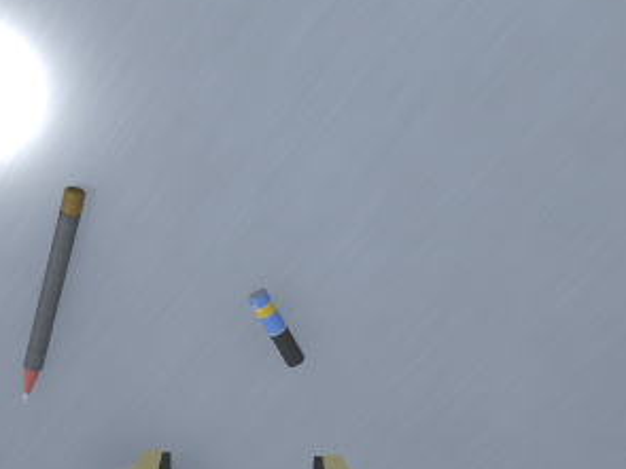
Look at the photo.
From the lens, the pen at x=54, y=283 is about 12 in away.
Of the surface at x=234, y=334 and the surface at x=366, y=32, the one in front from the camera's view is the surface at x=366, y=32.
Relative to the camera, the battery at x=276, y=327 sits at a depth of 12 in.
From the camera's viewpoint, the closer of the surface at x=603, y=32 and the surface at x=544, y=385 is the surface at x=603, y=32.
